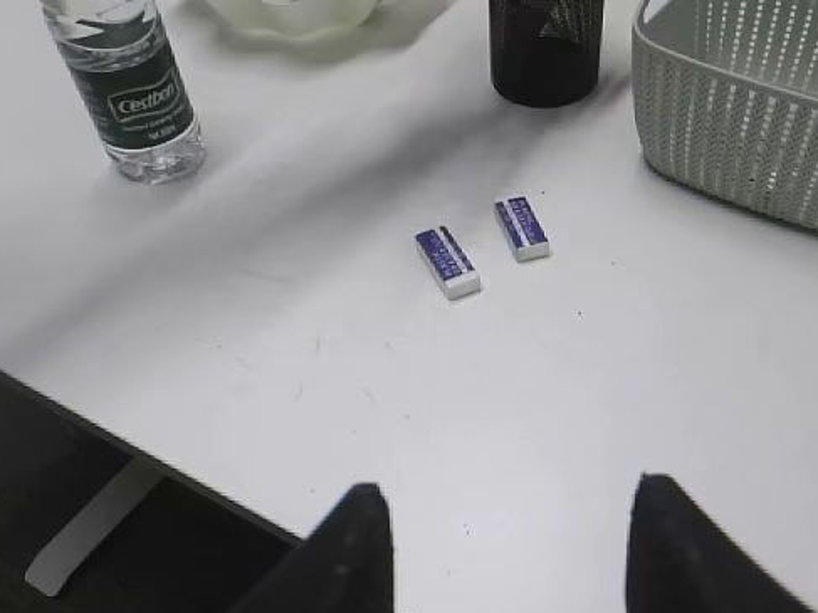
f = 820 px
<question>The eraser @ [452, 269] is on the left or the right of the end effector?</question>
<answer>left</answer>
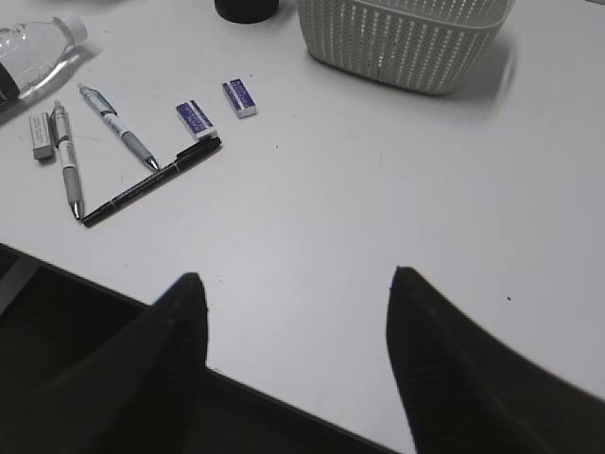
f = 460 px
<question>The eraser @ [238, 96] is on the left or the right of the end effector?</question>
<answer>left</answer>
